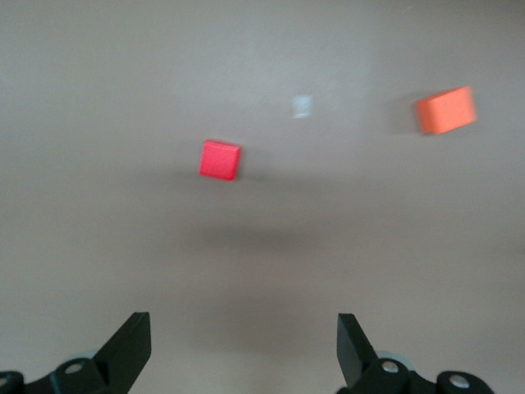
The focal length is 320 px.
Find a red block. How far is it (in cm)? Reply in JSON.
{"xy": [219, 158], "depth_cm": 44.5}
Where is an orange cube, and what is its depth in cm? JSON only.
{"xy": [445, 111], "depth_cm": 42.6}
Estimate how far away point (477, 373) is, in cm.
58.4
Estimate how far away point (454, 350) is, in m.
0.57
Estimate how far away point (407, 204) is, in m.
0.51
